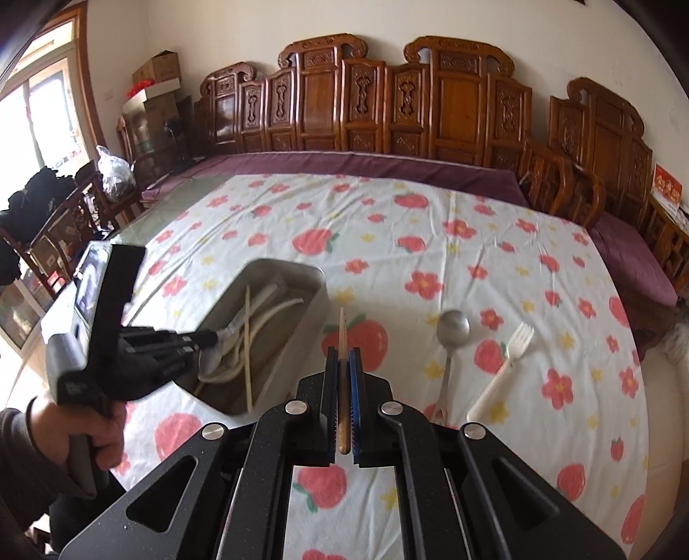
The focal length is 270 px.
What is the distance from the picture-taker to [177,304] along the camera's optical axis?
1.265ft

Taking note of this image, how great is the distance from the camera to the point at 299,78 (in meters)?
1.082

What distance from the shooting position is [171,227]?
58.9 centimetres

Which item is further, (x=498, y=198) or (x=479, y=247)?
(x=498, y=198)

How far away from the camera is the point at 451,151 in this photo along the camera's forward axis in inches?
40.66

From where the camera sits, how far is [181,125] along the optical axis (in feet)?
4.306

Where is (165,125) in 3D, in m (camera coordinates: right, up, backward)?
(-1.183, 1.102, -1.214)

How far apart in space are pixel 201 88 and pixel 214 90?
153 mm

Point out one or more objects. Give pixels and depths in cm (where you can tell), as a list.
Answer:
- wooden chopstick [342,331]
- white plastic fork [504,365]: 26.5 cm
- metal spoon [451,329]: 30.3 cm

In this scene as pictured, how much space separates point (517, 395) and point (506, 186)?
92.6cm

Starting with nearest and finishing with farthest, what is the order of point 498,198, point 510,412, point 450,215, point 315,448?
point 315,448, point 510,412, point 450,215, point 498,198

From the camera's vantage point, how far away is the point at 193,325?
350 mm

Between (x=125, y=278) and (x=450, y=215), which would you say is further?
(x=450, y=215)

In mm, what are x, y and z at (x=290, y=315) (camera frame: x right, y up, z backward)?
(-70, -33, -351)

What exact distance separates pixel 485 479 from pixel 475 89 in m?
1.344

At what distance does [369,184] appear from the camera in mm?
628

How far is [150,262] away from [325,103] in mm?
1158

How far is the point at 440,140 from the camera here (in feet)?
3.353
